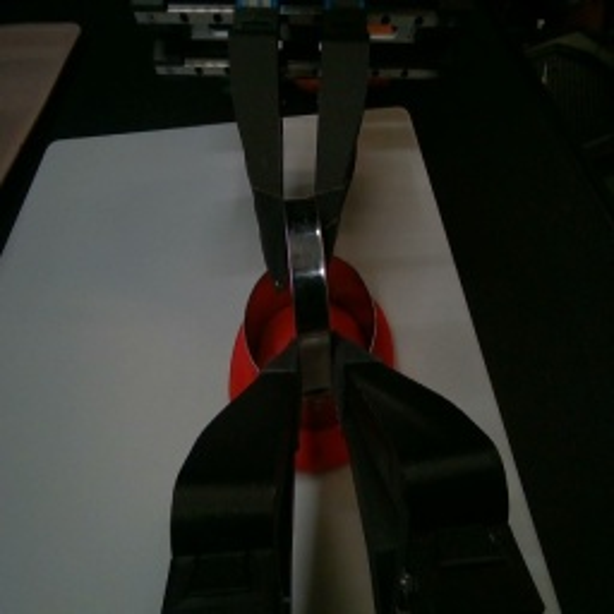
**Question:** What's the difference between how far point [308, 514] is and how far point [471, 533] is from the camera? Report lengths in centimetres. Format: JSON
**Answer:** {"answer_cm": 6.2}

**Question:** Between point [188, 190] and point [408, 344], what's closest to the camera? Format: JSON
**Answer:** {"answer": "point [408, 344]"}

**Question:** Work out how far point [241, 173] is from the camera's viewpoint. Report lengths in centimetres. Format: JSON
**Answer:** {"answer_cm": 21.4}

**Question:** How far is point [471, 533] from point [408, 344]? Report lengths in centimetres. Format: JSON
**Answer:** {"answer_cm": 9.4}

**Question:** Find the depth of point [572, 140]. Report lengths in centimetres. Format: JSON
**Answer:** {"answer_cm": 21.5}

